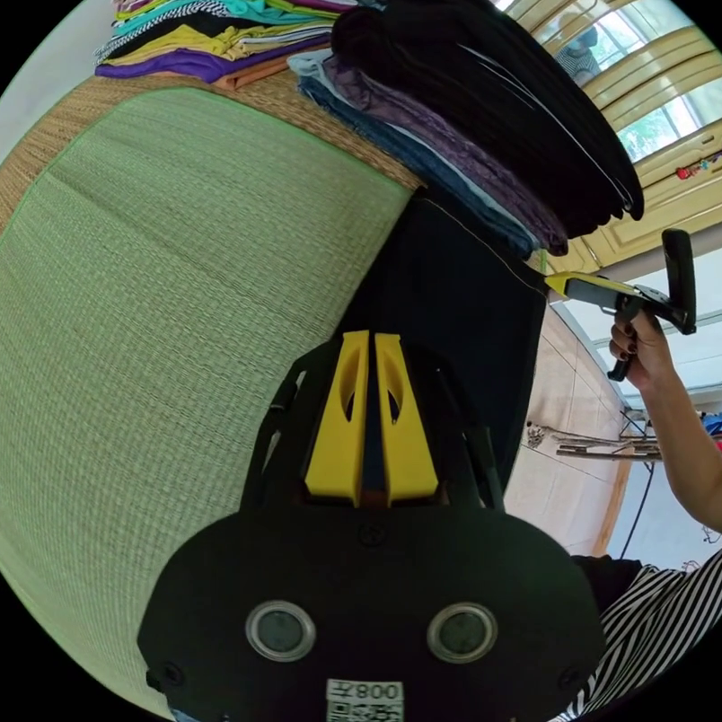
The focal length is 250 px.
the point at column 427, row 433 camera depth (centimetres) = 8
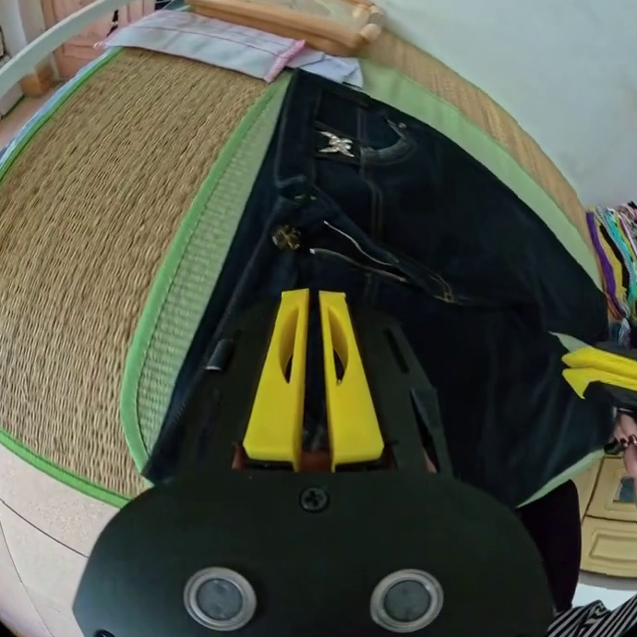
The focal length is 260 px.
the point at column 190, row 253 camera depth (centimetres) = 18
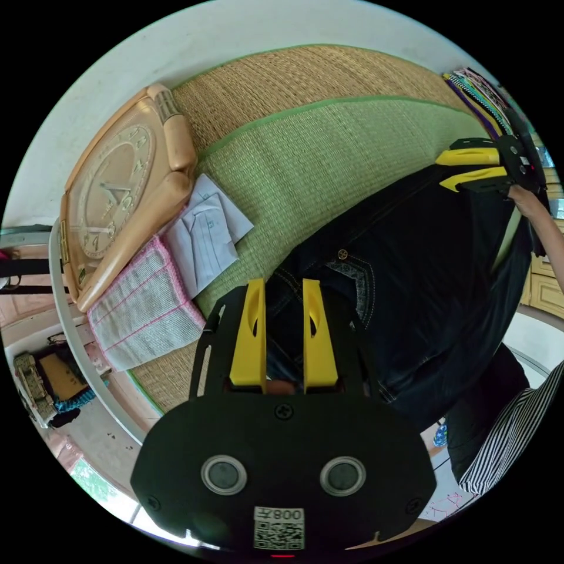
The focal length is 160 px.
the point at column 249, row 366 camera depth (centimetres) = 7
